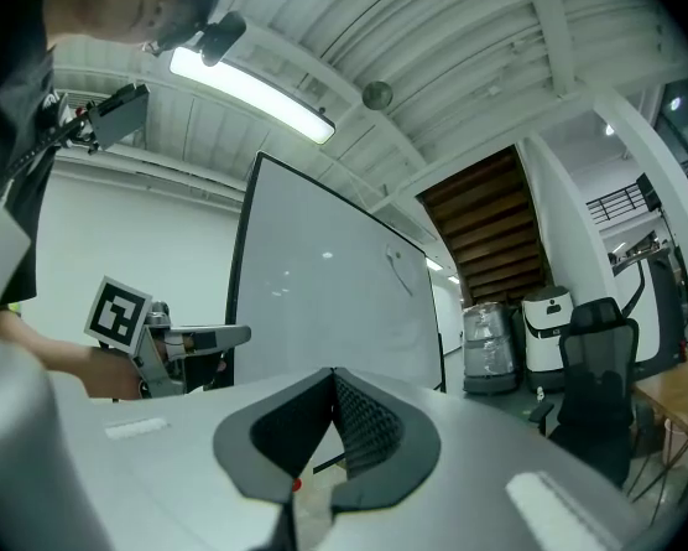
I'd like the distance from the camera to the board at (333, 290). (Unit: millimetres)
approximately 558mm
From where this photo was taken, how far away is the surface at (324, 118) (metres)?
approximately 1.079m
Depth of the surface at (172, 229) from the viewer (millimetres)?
approximately 1468mm
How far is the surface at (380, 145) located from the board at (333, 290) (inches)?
approximately 69.4in
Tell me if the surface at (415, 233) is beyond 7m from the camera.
no
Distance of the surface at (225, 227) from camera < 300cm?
yes
